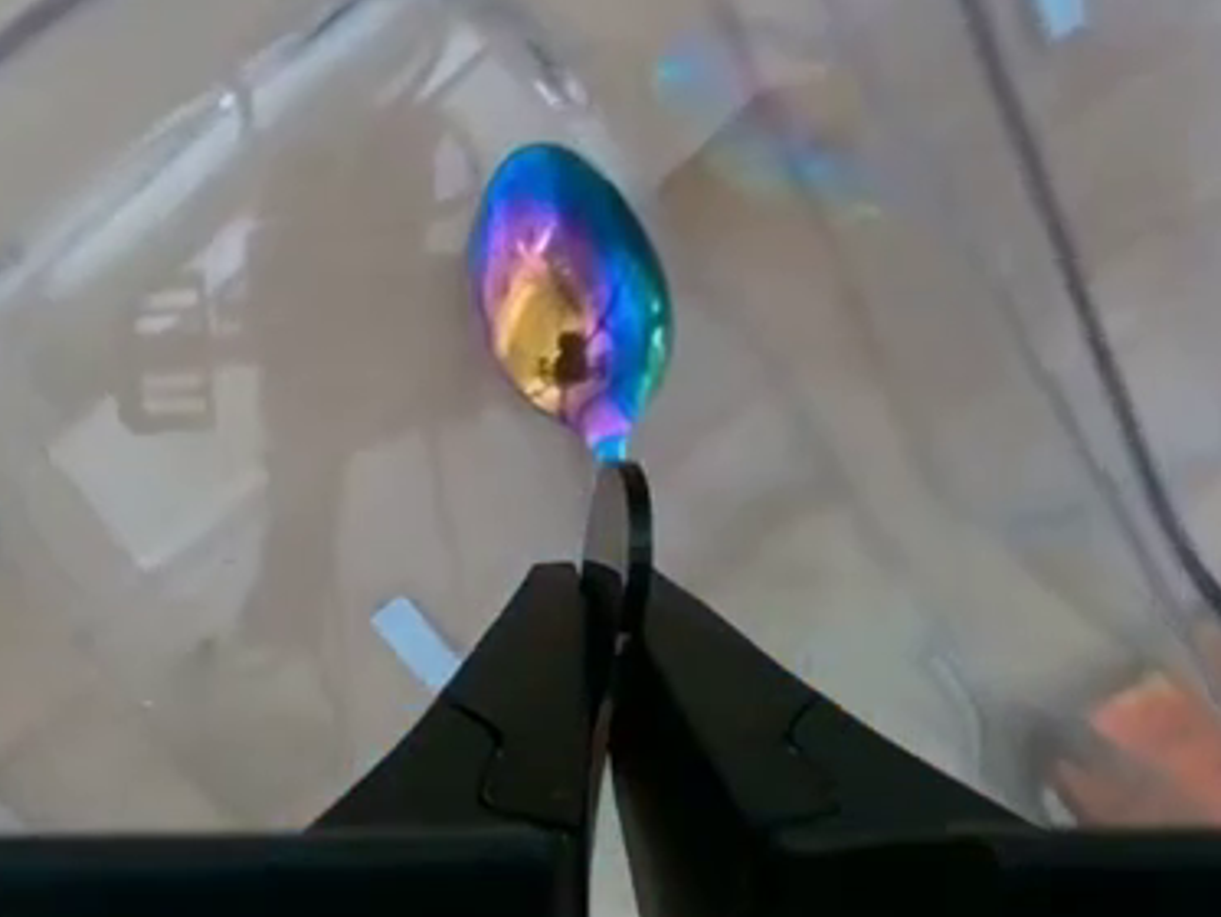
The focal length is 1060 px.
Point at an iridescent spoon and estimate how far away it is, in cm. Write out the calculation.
Position in the image: (571, 296)
Edges: (486, 323), (667, 278)
Size in pixels = √((667 - 486)² + (323 - 278)²) = 187 px
Real size ≈ 3.2 cm
Distance = focal length × real size / size in pixels = 1060 × 3.2 / 187 = 18.1 cm
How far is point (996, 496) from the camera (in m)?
0.229
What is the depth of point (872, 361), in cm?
21.8
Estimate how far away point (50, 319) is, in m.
0.192
